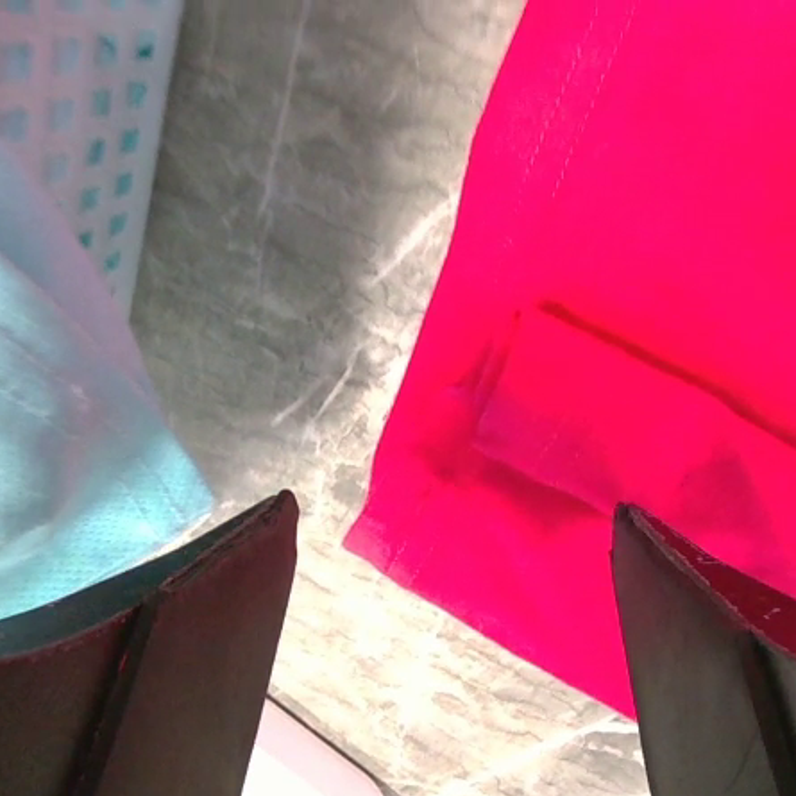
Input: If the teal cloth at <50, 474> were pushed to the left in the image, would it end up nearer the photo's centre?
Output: no
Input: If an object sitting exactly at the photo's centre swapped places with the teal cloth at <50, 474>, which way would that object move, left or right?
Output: left
